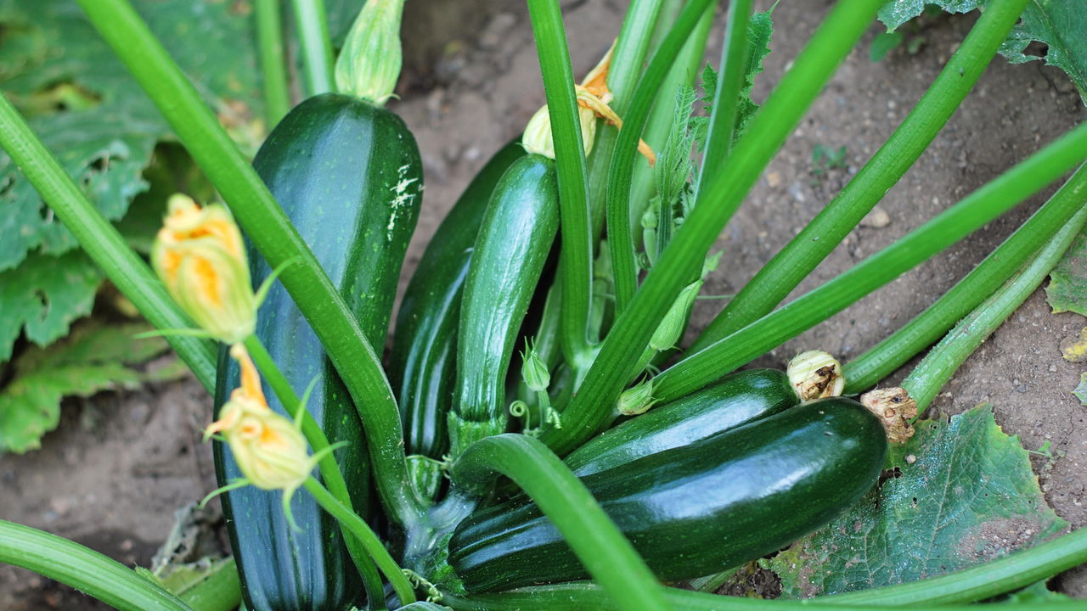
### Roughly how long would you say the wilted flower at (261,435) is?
Maybe 54 mm.

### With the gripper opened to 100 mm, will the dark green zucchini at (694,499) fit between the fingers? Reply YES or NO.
YES

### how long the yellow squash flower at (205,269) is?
I'd put the yellow squash flower at (205,269) at 54 mm.

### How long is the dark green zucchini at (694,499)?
Probably 203 mm.

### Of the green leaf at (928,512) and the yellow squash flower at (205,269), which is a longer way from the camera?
The green leaf is the farther one.

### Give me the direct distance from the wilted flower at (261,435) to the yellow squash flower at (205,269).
60 mm or so.

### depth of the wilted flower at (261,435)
461 mm or so.

